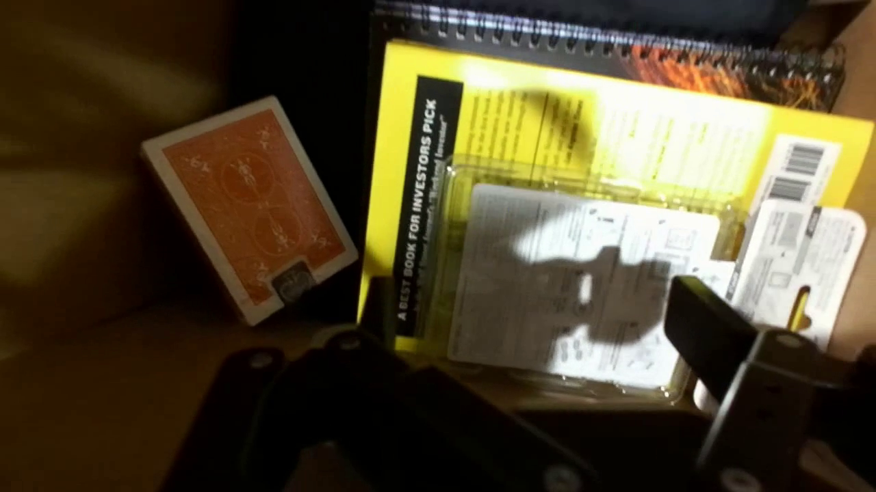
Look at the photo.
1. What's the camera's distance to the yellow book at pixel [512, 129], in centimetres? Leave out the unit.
22.6
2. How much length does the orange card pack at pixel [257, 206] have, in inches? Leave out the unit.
3.8
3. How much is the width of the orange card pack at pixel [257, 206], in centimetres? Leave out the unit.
6.8
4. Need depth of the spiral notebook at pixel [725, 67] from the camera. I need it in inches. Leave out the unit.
9.0
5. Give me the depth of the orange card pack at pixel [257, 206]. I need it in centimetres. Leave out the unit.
25.1
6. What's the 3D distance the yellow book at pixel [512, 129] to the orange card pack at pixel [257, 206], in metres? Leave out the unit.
0.131
